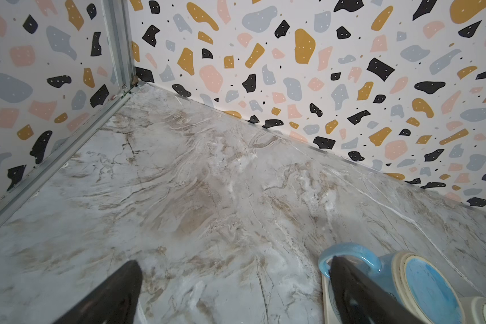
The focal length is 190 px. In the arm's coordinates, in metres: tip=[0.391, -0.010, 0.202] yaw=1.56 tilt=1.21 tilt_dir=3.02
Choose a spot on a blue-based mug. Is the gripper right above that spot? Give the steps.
Blue-based mug: pixel (402, 272)
Spot straight below the gripper: (193, 312)
Gap right in the picture ≈ 0.212 m
Gap up in the picture ≈ 0.027 m
Picture right, in the arm's axes = (cos(yaw), sin(yaw)) = (cos(1.56), sin(1.56)) = (0.011, 1.000)
Picture up, in the arm's axes = (-sin(yaw), cos(yaw)) = (-1.000, 0.011)
Move = gap right · picture right + gap up · picture up = 0.212 · (0.011, 1.000) + 0.027 · (-1.000, 0.011) = (-0.025, 0.212) m
Goal = tip + move = (0.391, -0.010) + (-0.025, 0.212) = (0.366, 0.202) m
Length of the move = √((-0.025)² + 0.212²) = 0.213 m
Lined up (within 0.02 m)? 0.213 ≥ 0.02, so no
